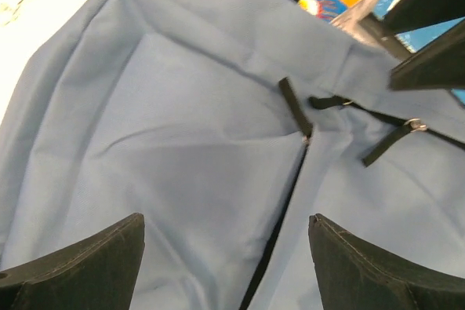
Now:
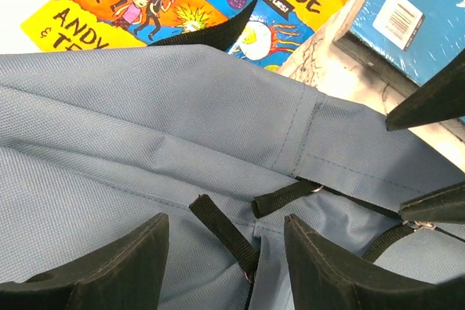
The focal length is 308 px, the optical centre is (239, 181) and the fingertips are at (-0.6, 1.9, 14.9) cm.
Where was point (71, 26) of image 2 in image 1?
out of view
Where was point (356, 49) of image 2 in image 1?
[375, 26]
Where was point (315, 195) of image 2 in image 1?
[345, 109]
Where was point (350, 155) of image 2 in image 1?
[372, 83]
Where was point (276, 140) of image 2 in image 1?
[322, 68]
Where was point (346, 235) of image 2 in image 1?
[365, 136]
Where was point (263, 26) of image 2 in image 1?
out of view
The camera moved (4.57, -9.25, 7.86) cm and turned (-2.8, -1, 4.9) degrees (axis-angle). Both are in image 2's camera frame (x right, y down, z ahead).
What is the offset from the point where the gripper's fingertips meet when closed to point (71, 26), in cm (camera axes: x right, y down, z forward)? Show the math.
In image 1: out of view, so can't triangulate
Depth ≈ 19.3 cm
Right of the camera ≈ -10.7 cm
Down from the camera ≈ -9.9 cm
Offset = (right, down, depth) − fingertips = (-10.7, -9.9, 19.3) − (-0.6, 1.9, 14.9) = (-10.1, -11.8, 4.4) cm
Would closing now pinch that exact spot? no
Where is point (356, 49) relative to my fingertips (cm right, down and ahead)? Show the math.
In image 1: (375, 26)
Lens distortion: small
Without the rotation = (375, 26) rotated by (2.8, 1, -4.9) degrees = (370, -6)
Parallax in y = -6 − 49 = -55 px
Pixels from centre = -6 − 181 = -187 px
Depth = (focal length × move down − pixels from centre × move ahead) ÷ parallax = (308 × (-9.25) − (-187) × 7.86) ÷ (-55) = (-2849 − (-1469.82)) ÷ (-55) = -1379.18 ÷ (-55) = 25.1 cm
Right of the camera ≈ 9.6 cm
Down from the camera ≈ -10.9 cm
Offset = (right, down, depth) − fingertips = (9.6, -10.9, 25.1) − (-0.6, 1.9, 14.9) = (10.2, -12.8, 10.2) cm
Would closing now pinch that exact spot? no
